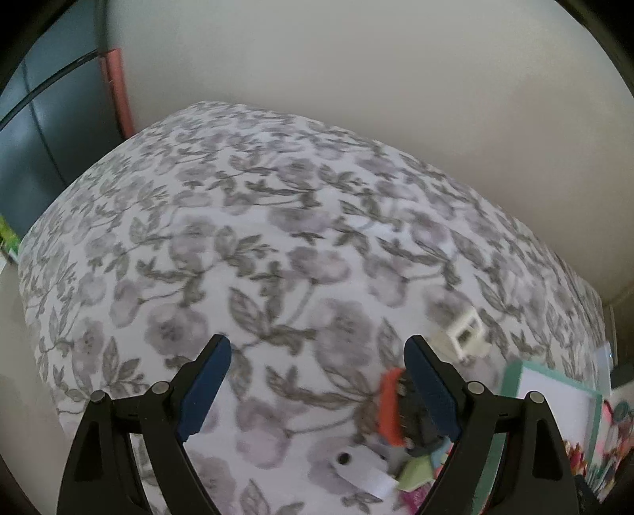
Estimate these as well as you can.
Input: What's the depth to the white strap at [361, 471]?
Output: 128 millimetres
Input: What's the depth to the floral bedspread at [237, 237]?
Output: 273 millimetres
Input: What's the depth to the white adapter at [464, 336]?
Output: 213 millimetres
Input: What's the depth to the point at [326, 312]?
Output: 234 millimetres
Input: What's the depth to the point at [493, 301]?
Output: 253 millimetres
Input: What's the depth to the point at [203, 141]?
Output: 404 millimetres
